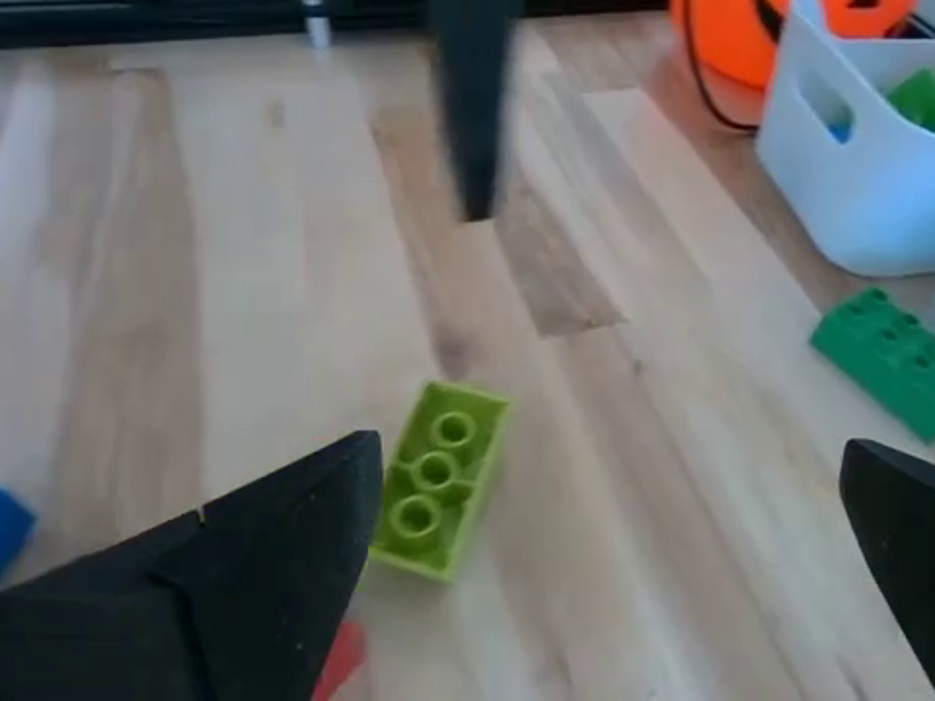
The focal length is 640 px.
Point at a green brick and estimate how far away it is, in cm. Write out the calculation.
Pixel: (902, 363)
Edges: (873, 395), (927, 331)
Size in pixels = √((927 − 873)² + (395 − 331)²) = 84 px
Real size ≈ 3.4 cm
Distance = focal length × real size / size in pixels = 640 × 3.4 / 84 = 25.9 cm
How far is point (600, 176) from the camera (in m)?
0.344
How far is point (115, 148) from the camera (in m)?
0.319
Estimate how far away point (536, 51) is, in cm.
42.4
